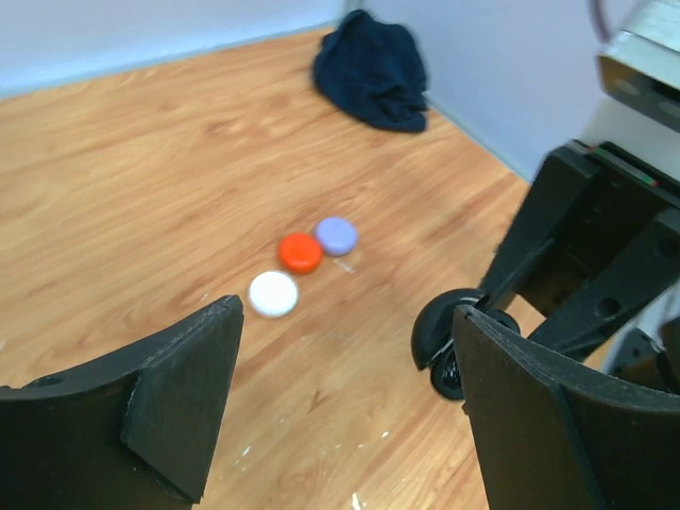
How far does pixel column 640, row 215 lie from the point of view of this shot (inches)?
Approx. 6.7 inches

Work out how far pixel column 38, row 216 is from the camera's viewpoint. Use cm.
Approx. 40.9 centimeters

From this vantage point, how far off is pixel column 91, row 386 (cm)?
Approx. 7.0 centimeters

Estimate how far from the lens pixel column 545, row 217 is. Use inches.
Approx. 7.4 inches

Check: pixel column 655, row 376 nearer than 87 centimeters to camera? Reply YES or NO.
YES

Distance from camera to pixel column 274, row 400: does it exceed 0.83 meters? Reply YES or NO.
NO

